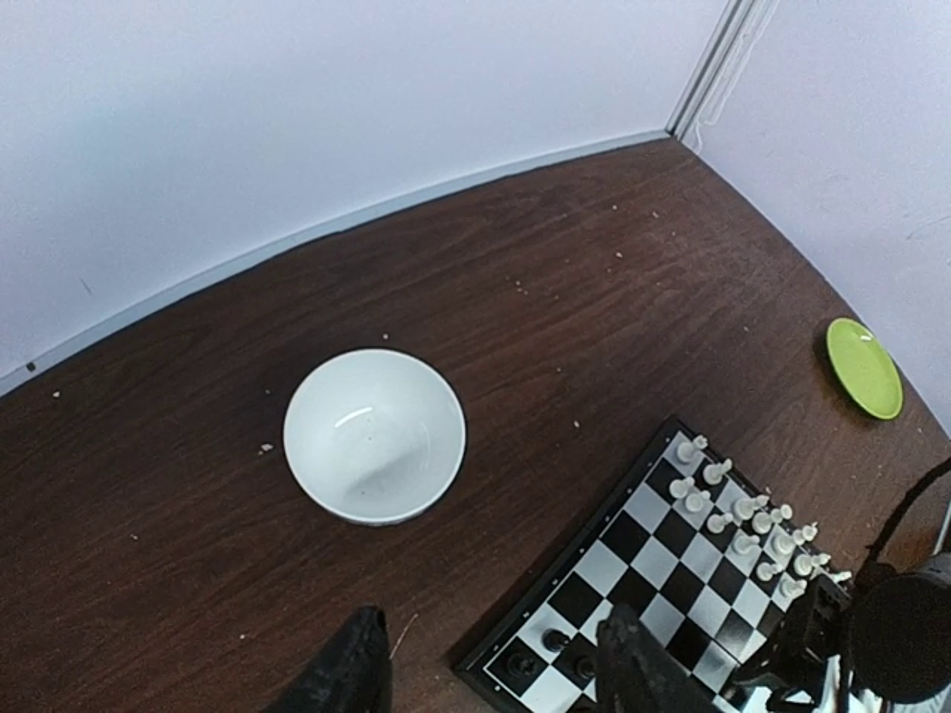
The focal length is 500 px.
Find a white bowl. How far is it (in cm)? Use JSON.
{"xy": [375, 424], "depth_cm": 35.6}
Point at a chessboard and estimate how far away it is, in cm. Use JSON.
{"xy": [648, 553], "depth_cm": 35.4}
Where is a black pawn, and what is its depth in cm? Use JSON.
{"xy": [553, 639], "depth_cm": 30.7}
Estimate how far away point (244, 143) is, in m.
0.36
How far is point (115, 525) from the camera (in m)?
0.29
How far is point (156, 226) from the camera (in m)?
0.36
